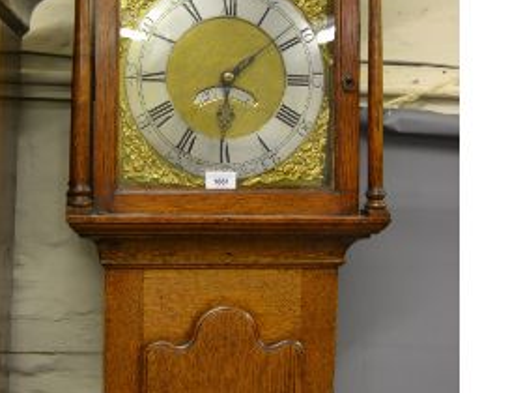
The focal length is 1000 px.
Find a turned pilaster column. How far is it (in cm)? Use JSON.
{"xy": [81, 79], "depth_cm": 138.3}
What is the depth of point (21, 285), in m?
1.70
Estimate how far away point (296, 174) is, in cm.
145.4
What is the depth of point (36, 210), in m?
1.70
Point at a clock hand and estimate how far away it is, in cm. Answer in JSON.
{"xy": [227, 103], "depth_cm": 143.2}
